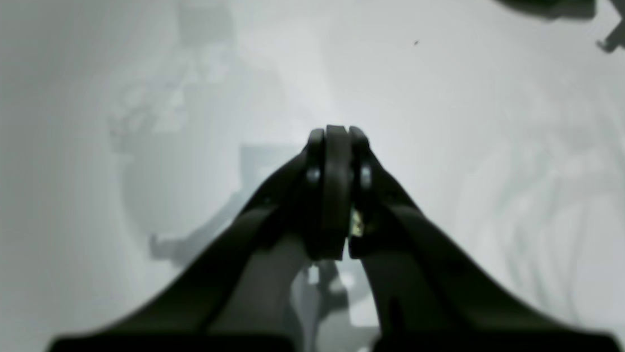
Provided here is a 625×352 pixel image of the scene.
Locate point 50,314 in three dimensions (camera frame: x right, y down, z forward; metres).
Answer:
(-0.174, 0.092, 0.213)

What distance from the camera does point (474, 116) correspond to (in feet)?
0.793

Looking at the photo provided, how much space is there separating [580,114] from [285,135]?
0.252 metres

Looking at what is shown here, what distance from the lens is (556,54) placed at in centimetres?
25.4

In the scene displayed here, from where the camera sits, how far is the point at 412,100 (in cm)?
24.1

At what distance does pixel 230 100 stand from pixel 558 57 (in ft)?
0.932

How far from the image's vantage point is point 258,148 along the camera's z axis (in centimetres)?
23.2

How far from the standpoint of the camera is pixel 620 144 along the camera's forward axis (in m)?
0.243

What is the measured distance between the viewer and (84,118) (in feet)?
0.762

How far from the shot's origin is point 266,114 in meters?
0.236

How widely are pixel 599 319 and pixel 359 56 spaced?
10.96 inches

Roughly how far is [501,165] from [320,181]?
8.02 inches

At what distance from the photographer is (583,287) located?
224 millimetres

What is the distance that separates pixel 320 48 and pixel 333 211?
0.186m

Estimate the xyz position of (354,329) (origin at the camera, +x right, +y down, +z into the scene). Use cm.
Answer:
(3.1, 11.0, 21.9)

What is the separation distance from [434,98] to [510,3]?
0.121m

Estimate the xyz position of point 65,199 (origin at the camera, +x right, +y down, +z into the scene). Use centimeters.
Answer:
(-17.2, 1.6, 22.3)

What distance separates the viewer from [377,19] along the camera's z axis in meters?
0.251
